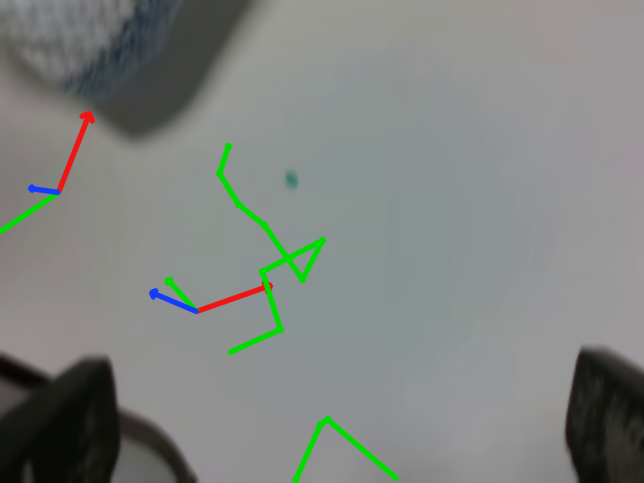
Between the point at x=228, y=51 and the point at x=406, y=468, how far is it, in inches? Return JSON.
{"result_in": 10.0}
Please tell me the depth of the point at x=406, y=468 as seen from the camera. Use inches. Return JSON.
{"result_in": 14.1}
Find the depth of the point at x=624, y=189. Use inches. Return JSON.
{"result_in": 14.2}
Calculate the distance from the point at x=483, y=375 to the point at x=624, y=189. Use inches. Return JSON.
{"result_in": 5.4}
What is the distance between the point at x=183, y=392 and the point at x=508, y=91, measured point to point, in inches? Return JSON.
{"result_in": 9.8}
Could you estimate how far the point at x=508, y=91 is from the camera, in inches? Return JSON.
{"result_in": 13.7}
